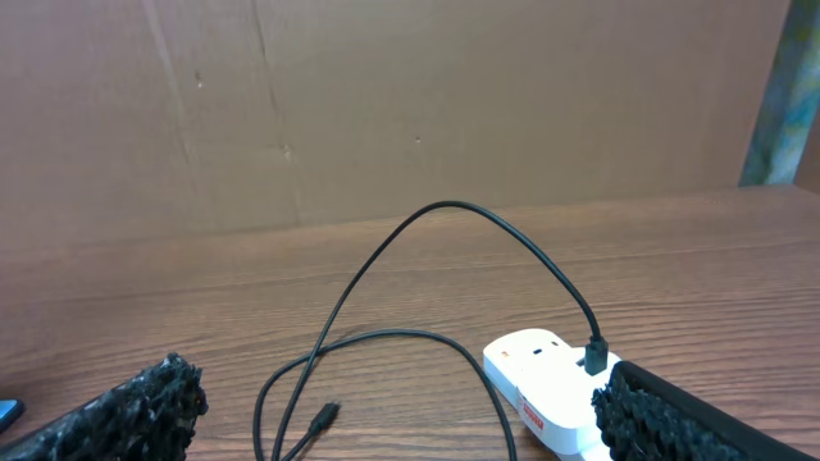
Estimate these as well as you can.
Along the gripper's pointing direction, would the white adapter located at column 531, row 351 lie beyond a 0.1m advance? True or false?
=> true
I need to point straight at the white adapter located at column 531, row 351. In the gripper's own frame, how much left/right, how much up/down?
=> right by 0.094m, down by 0.145m
